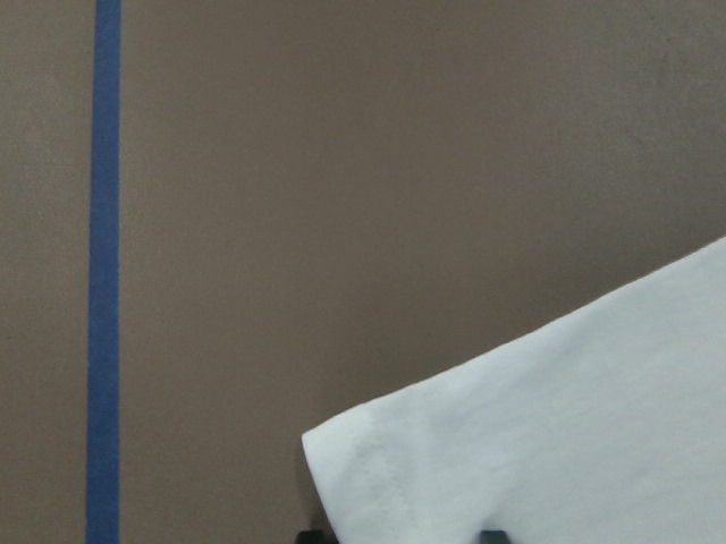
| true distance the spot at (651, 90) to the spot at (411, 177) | 8.9 cm |
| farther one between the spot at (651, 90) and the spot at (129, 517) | the spot at (651, 90) |
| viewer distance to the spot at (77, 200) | 18.1 cm |
